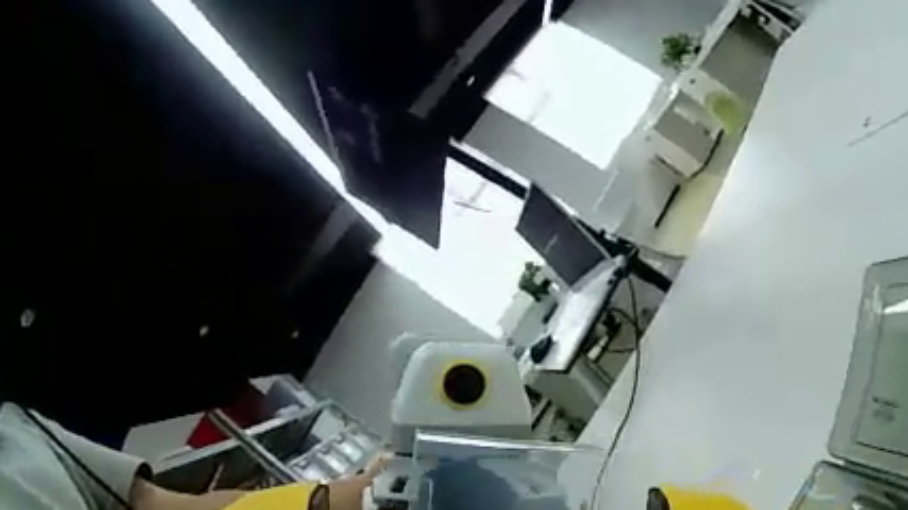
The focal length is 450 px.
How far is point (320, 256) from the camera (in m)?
3.648
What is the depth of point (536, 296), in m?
2.881
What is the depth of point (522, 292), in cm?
294.4
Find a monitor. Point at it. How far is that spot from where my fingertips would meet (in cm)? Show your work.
Where the fingertips would meet: pixel (511, 471), depth ≈ 12.8 cm
Monitor: pixel (549, 228), depth ≈ 102.2 cm
Forward = object depth - fingertip depth = 102.2 - 12.8 = 89.4 cm
Right of the fingertips ≈ 16.4 cm
Down from the fingertips ≈ -19.6 cm
Total distance = sqrt(forward^2 + right^2 + down^2) = sqrt(89.4^2 + 16.4^2 + (-19.6)^2) = 93.0 cm
